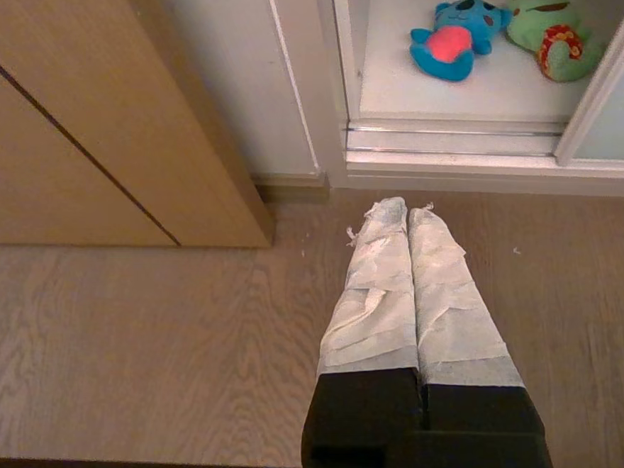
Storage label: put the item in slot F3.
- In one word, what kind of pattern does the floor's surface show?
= Woodgrain
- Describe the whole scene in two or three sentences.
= A gripper with two fingers wrapped in pale, wrinkled tape points across a brown wood-look floor. Ahead is a low white-framed opening with a blue soft toy and a green soft toy inside. A wooden cabinet or panel stands on the left.
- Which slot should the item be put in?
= The item should go in slot F3.
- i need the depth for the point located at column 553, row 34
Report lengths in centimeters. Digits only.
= 74.4
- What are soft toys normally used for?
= They are normally used for playing and cuddling.
